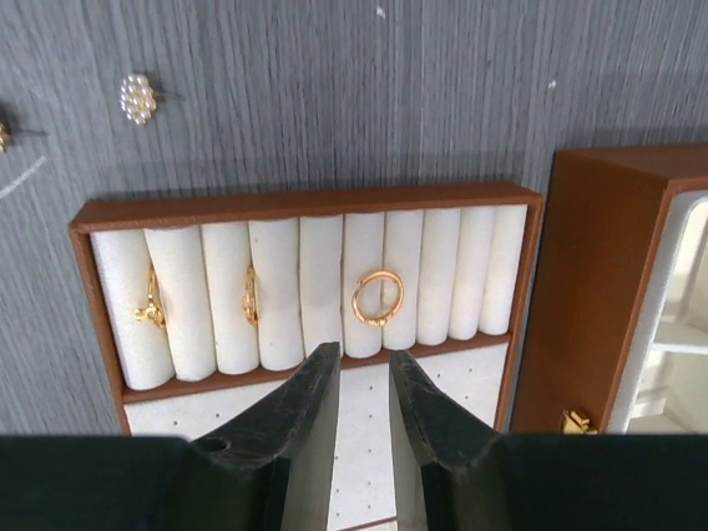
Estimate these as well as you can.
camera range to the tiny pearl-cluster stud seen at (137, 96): 14 centimetres
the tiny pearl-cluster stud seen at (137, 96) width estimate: 1 centimetre
